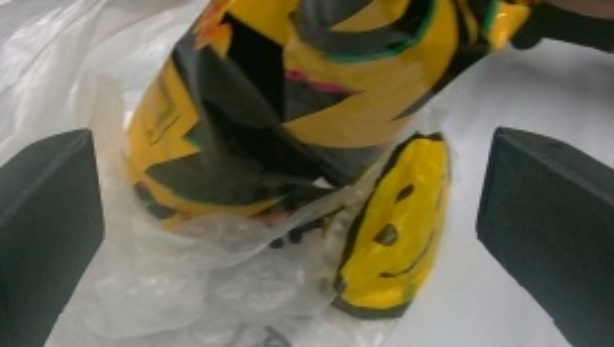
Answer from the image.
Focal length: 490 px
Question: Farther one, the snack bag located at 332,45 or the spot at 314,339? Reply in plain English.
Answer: That would be the spot at 314,339.

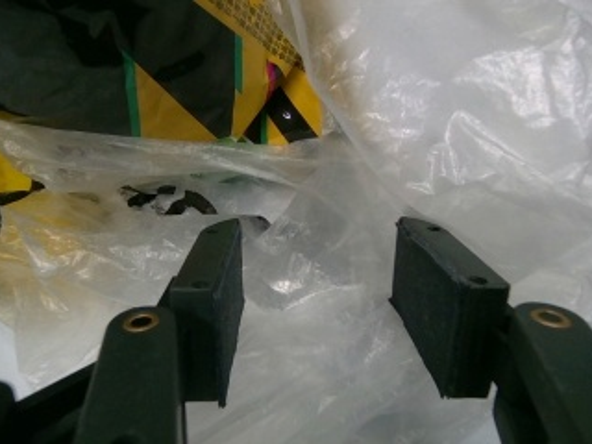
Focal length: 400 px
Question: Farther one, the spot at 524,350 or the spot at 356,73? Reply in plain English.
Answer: That would be the spot at 356,73.

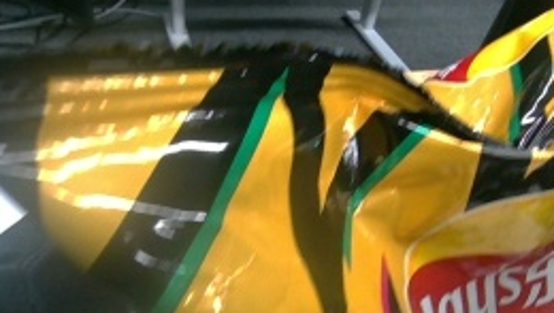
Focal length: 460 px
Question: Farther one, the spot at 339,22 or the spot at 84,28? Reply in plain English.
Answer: That would be the spot at 339,22.

